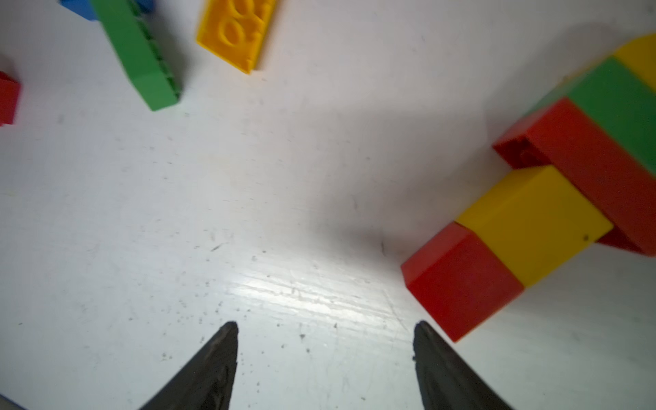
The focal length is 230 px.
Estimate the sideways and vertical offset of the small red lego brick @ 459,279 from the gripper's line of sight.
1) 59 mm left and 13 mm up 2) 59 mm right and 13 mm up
2
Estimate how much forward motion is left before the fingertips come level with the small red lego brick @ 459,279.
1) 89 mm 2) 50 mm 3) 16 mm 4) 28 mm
3
